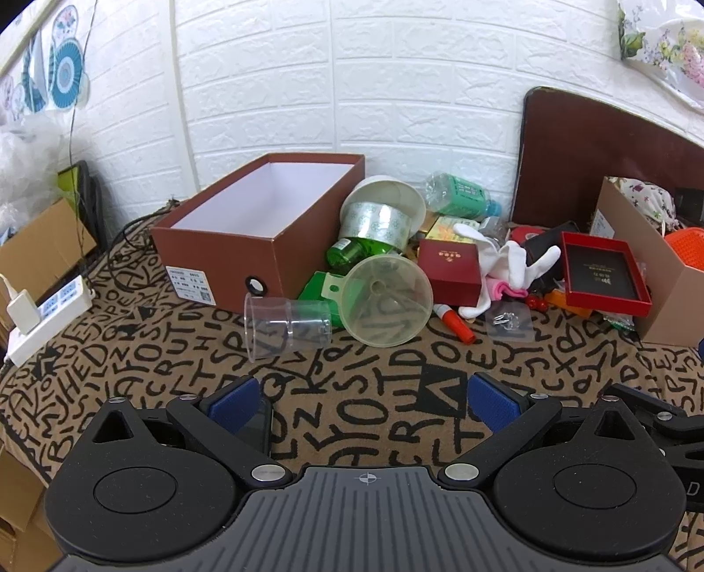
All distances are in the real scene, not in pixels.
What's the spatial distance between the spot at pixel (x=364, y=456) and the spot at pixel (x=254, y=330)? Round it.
Around 6 in.

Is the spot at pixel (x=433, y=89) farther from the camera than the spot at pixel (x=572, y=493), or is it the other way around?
Farther: the spot at pixel (x=433, y=89)

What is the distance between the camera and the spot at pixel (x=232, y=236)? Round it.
11 in or so.

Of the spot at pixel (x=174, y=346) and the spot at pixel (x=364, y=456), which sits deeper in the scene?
The spot at pixel (x=174, y=346), it's more distant.

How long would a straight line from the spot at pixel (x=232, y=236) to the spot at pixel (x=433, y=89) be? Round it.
16 in

